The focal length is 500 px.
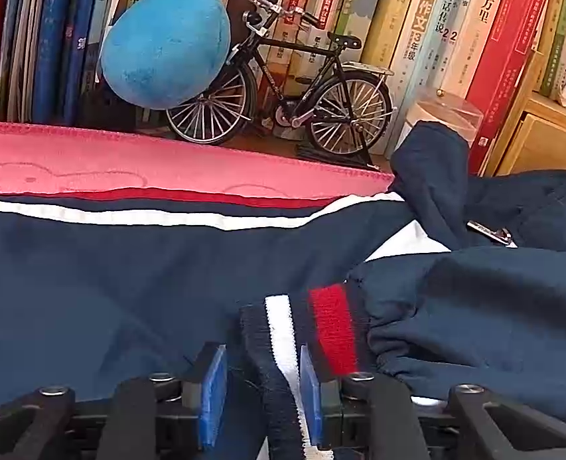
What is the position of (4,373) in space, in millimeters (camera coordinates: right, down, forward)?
(-84, 43, 128)

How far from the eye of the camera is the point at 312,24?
31.5cm

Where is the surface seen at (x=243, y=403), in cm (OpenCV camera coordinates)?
(-1.2, 5.3, 14.4)

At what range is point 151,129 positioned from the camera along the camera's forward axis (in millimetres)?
303

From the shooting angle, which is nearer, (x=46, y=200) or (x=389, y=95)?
(x=46, y=200)

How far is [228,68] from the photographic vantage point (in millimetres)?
302

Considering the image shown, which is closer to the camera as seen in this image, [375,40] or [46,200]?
[46,200]

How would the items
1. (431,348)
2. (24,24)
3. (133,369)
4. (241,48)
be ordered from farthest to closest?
1. (241,48)
2. (24,24)
3. (431,348)
4. (133,369)

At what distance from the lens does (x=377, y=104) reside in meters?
0.350

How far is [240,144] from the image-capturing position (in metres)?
0.330

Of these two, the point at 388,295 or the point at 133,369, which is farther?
the point at 388,295

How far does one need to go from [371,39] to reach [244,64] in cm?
11.1

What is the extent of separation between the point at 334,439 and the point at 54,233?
0.471ft

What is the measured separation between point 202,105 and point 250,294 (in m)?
0.164

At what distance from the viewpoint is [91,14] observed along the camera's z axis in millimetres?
256

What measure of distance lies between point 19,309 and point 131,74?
0.480 feet

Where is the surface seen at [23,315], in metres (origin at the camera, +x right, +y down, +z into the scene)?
(-0.086, 0.028, 0.147)

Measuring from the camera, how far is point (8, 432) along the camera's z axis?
0.243 ft

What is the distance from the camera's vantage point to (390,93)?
35.8 centimetres

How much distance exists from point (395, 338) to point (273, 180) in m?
0.152

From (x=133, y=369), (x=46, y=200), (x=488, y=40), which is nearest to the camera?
(x=133, y=369)

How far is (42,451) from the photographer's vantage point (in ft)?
0.217

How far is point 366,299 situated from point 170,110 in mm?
192
